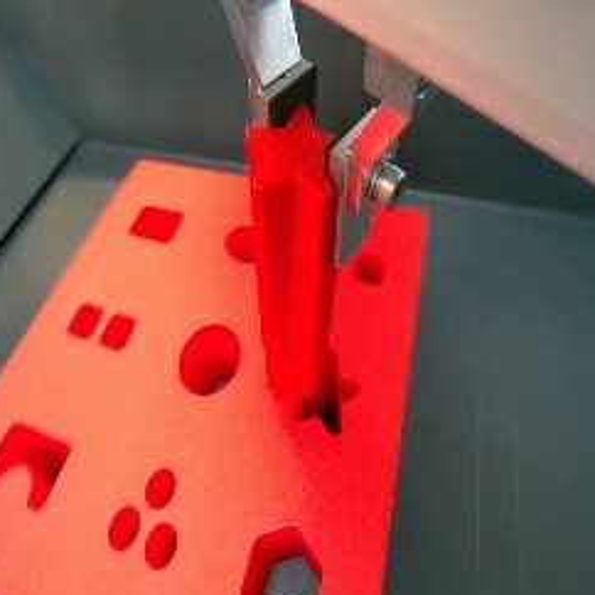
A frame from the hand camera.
What is the distance between the camera and pixel (116,583)? -> Maybe 16.9cm.
What is the distance between the camera and pixel (178,293)? -> Maybe 24.4cm.
What is the distance between the camera and pixel (485,591)? -> Maybe 19.9cm.
What is the distance between the camera and pixel (163,473)? -> Maybe 19.3cm.
